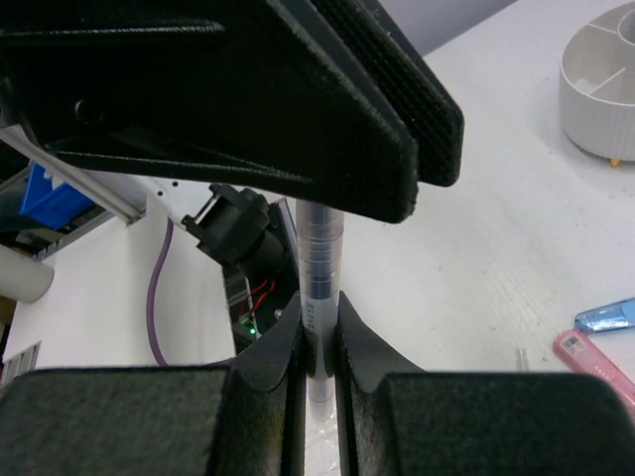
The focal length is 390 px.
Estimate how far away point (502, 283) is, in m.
0.399
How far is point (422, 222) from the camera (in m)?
0.476
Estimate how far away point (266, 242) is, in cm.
47.9
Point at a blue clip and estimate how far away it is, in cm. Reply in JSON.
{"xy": [616, 316], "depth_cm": 33.2}
